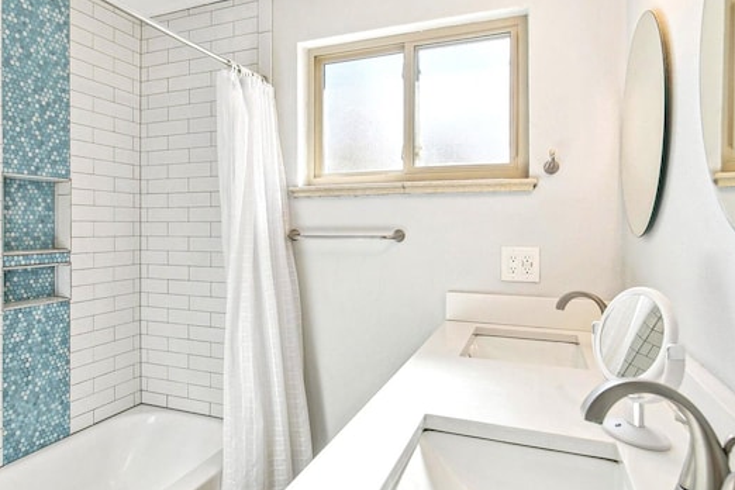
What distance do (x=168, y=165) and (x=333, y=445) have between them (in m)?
2.01

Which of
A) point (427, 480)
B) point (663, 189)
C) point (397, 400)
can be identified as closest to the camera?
point (427, 480)

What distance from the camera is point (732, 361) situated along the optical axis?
748 millimetres

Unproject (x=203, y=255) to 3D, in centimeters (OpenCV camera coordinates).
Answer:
(-83, 5, 229)

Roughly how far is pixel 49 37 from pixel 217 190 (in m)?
0.94

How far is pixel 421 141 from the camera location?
1996mm

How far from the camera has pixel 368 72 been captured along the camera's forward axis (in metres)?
2.10

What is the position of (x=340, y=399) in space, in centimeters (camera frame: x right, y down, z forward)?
(-12, 69, 203)

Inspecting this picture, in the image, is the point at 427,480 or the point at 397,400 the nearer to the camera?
the point at 427,480

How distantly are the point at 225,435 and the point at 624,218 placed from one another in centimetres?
162

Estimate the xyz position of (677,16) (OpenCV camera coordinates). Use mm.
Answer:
(672, -495, 1068)

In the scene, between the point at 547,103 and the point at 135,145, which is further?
the point at 135,145

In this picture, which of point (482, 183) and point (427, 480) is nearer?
point (427, 480)

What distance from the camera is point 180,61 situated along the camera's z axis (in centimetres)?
234

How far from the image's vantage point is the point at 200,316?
7.52ft

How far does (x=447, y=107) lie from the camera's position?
197cm

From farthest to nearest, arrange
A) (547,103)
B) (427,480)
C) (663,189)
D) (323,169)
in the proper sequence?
(323,169)
(547,103)
(663,189)
(427,480)

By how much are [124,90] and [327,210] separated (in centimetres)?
127

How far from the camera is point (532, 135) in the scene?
1760mm

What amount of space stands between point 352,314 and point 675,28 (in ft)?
4.65

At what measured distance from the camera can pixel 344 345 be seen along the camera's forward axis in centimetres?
202

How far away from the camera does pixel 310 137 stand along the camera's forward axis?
2128 mm

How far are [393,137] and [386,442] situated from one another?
151cm
